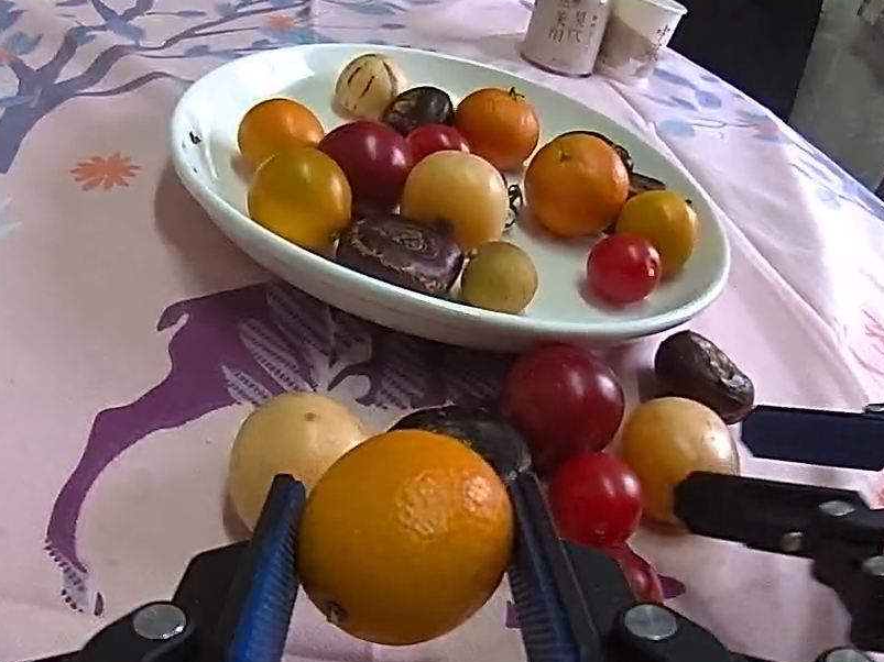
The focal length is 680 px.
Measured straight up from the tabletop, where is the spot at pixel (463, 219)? It's 3.0 cm up.
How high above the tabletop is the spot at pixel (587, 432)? Its height is 2.0 cm.
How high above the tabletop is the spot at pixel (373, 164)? Its height is 3.5 cm.
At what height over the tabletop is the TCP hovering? The tips are 4.7 cm up.
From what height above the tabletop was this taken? It's 15.7 cm up.
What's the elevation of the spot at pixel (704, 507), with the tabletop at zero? It's 2.9 cm up.
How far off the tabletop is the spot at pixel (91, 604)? It's 0.0 cm up.
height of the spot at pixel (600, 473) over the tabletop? Its height is 2.3 cm.
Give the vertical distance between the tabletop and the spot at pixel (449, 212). It's 3.1 cm up.
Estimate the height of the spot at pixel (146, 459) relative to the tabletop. It's 0.0 cm up.
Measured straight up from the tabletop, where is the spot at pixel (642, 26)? Its height is 5.4 cm.
